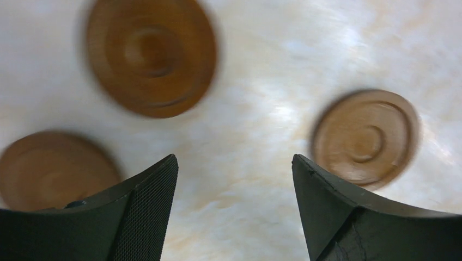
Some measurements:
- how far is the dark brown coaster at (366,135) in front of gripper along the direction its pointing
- Approx. 0.064 meters.
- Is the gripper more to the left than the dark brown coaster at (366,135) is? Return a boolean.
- True
